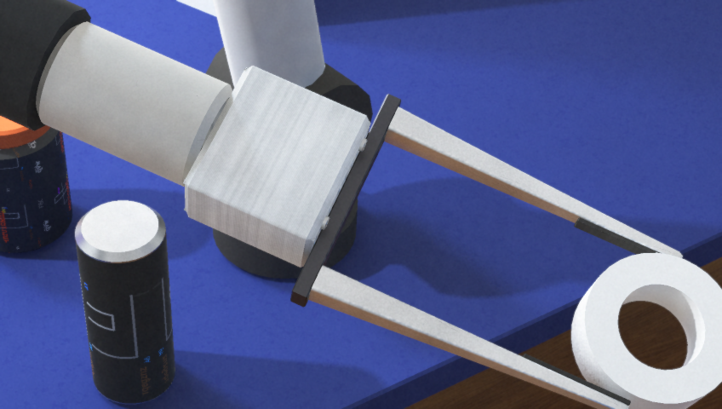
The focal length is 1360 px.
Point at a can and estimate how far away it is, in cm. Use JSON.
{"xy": [127, 300], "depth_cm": 80.7}
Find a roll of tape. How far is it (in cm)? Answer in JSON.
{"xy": [671, 292], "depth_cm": 49.6}
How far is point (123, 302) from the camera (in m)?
0.81
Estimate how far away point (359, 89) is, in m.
0.90
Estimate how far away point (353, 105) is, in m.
0.90
